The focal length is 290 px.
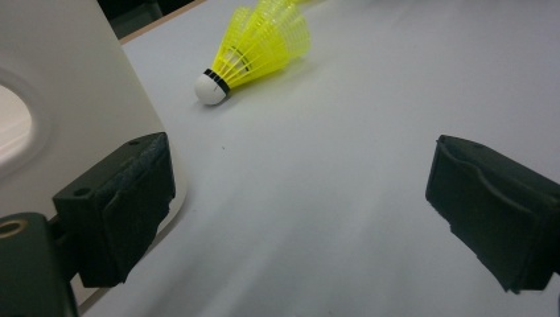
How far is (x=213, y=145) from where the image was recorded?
0.21 meters

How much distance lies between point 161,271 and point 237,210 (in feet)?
0.17

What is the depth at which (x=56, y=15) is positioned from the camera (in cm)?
9.5

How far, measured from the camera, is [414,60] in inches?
9.85

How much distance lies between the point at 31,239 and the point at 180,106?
219mm

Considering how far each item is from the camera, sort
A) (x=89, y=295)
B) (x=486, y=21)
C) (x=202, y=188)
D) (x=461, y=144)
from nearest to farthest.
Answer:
1. (x=461, y=144)
2. (x=89, y=295)
3. (x=202, y=188)
4. (x=486, y=21)

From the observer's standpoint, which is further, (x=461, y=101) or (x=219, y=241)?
(x=461, y=101)

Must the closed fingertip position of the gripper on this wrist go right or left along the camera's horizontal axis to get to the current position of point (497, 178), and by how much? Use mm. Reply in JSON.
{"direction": "right", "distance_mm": 47}

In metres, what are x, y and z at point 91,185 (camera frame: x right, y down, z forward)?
(-0.044, 0.006, 0.066)

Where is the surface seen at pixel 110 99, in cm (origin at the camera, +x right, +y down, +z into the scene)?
(-7.0, -2.4, 11.8)

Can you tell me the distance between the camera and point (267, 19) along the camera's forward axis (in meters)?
0.24

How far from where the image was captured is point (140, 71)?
33.1 cm

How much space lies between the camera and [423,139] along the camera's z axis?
183mm

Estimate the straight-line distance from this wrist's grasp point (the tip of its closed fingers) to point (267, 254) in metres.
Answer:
0.07

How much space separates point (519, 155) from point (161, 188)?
18.8cm

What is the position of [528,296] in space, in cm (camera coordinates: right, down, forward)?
(10.0, 5.5, 11.4)

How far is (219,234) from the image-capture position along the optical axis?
15.9 centimetres

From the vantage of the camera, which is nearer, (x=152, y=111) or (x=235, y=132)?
(x=152, y=111)

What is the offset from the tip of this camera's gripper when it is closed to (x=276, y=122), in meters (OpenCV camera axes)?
(-0.007, -0.024, 0.114)

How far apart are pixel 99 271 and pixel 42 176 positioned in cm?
5.5

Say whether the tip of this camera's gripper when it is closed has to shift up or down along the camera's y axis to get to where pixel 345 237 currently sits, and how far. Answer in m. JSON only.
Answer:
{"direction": "down", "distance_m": 0.044}

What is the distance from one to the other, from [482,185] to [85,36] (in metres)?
0.14

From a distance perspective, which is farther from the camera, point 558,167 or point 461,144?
point 558,167

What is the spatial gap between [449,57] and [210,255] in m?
0.25

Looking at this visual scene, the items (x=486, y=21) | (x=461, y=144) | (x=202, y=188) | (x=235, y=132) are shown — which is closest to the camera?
(x=461, y=144)

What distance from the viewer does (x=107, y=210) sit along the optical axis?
65 millimetres

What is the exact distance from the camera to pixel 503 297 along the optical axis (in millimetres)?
115
